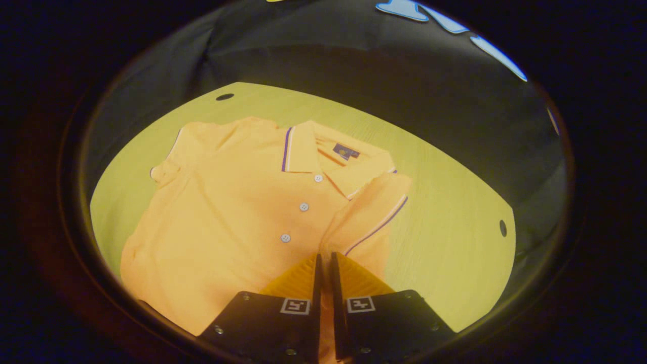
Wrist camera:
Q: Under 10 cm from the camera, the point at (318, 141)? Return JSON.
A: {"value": false}
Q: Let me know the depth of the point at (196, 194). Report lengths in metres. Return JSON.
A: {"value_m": 0.161}
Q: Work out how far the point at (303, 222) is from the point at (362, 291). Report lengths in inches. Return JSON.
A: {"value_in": 4.2}
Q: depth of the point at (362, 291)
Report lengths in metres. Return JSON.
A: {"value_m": 0.072}
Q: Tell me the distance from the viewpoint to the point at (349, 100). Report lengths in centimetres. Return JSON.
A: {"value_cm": 38.5}
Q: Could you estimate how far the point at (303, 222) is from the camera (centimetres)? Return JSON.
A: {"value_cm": 16.6}
